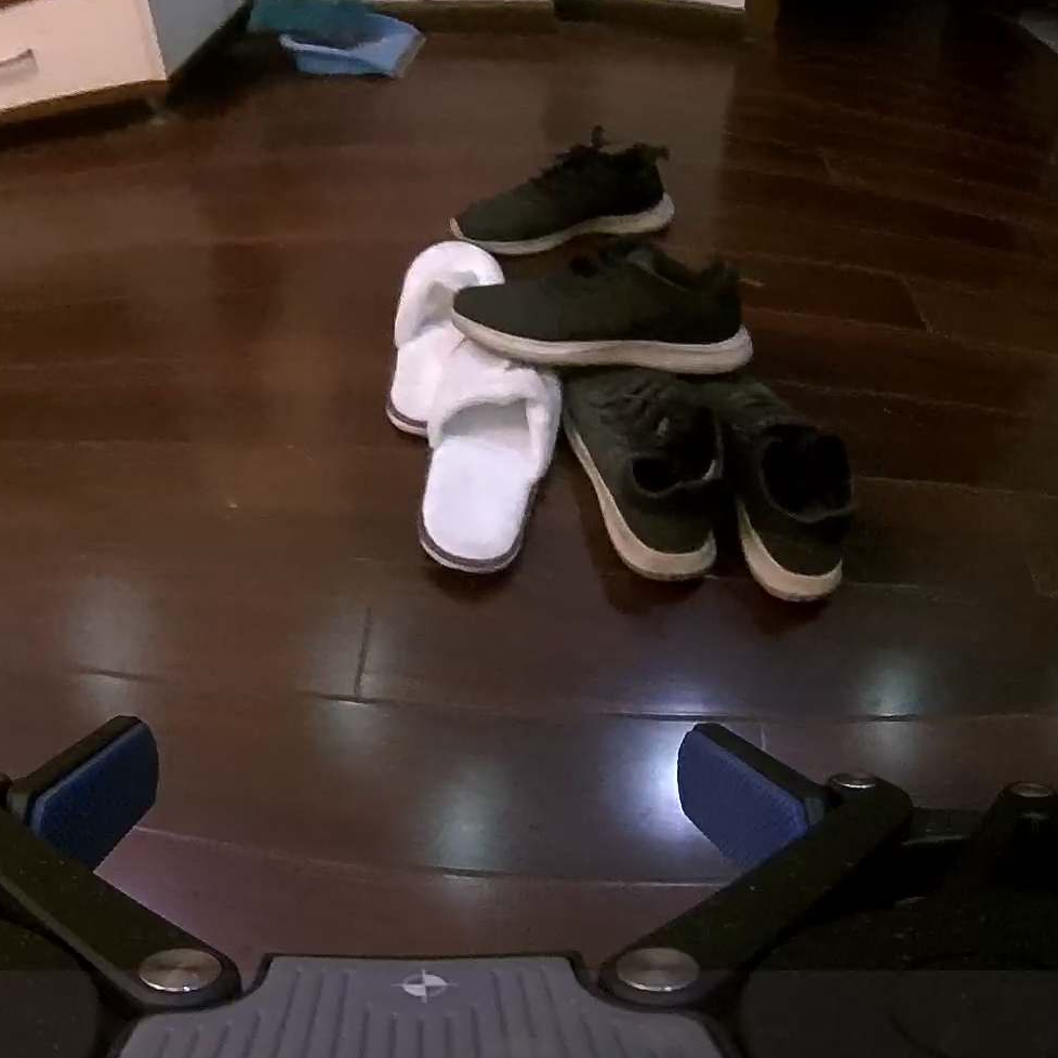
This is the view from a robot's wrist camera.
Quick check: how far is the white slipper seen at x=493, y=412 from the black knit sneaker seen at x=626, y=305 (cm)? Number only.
14.0
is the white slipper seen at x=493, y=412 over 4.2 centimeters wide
Yes.
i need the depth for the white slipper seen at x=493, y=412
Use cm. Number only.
64.8
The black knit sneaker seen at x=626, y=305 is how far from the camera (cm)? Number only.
61.2
